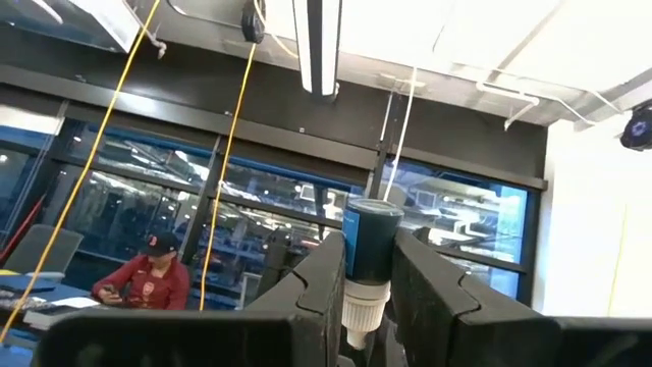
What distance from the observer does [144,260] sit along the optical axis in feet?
7.558

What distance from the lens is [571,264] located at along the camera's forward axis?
2.507 metres

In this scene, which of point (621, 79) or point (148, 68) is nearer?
point (621, 79)

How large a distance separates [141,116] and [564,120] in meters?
3.941

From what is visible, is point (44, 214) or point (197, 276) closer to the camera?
point (197, 276)

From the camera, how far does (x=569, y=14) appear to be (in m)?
1.984

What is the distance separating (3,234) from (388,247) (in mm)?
4260

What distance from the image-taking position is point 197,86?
10.166ft

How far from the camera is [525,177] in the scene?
2.901 metres

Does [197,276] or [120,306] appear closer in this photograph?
[120,306]

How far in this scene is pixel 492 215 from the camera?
9.810ft

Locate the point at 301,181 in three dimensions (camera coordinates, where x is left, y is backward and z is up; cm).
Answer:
(25.6, -301.8, 4.4)

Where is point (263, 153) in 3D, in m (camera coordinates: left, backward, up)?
(0.599, -3.009, 0.303)

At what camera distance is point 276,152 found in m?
3.002

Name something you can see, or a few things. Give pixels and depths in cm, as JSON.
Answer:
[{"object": "blue bottle", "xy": [369, 245], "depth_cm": 9.6}]

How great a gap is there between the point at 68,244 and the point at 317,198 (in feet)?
7.295

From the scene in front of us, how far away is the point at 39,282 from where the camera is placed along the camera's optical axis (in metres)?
2.077

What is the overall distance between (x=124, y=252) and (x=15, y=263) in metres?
0.751
